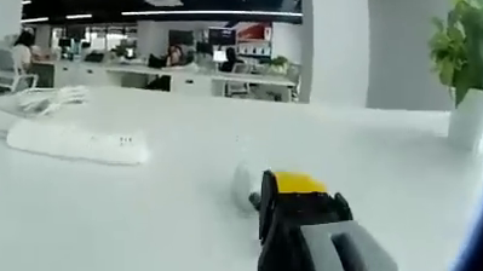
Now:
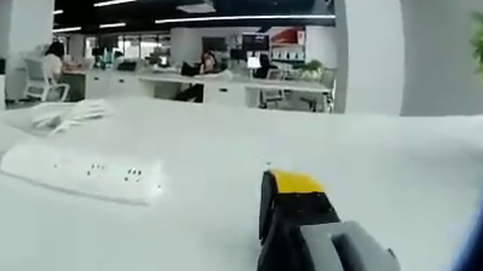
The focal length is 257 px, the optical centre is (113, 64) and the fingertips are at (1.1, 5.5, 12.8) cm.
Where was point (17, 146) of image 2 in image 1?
[17, 125]
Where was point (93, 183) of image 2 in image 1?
[92, 150]
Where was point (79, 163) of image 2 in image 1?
[79, 134]
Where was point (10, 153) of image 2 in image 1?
[12, 130]
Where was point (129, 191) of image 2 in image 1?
[123, 155]
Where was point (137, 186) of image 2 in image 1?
[130, 151]
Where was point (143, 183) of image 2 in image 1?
[135, 148]
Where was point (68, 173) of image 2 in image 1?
[69, 144]
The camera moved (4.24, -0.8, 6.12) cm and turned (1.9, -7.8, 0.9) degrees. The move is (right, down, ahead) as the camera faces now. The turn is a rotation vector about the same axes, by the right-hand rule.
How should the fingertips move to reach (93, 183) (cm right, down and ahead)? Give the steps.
Same point in image 1: (92, 150)
Lens distortion: large, but it mostly cancels out here
Corrected for the turn = (92, 150) rotated by (-1.9, 7.8, -0.9) degrees = (128, 160)
Shift in x = 128 - 93 = 35 px
Pixels from centre = 128 - 113 = 15 px
Depth = (focal length · move right - pixels from centre · move ahead) / shift = (257 · 4.24 - 15 · 6.12) / 35 = (1089.68 - 91.8) / 35 = 997.88 / 35 = 28.5 cm
Right of the camera ≈ -2.4 cm
Down from the camera ≈ 14.3 cm
Offset = (right, down, depth) - fingertips = (-2.4, 14.3, 28.5) - (1.1, 5.5, 12.8) = (-3.5, 8.8, 15.7) cm
Would closing now pinch that exact spot? no
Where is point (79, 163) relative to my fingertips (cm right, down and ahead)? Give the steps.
Same point in image 1: (79, 134)
Lens distortion: small
Corrected for the turn = (79, 134) rotated by (-1.9, 7.8, -0.9) degrees = (115, 143)
Shift in x = 115 - 79 = 36 px
Pixels from centre = 115 - 113 = 2 px
Depth = (focal length · move right - pixels from centre · move ahead) / shift = (257 · 4.24 - 2 · 6.12) / 36 = (1089.68 - 12.24) / 36 = 1077.44 / 36 = 29.9 cm
Right of the camera ≈ -4.2 cm
Down from the camera ≈ 12.3 cm
Offset = (right, down, depth) - fingertips = (-4.2, 12.3, 29.9) - (1.1, 5.5, 12.8) = (-5.3, 6.8, 17.1) cm
Would closing now pinch that exact spot? no
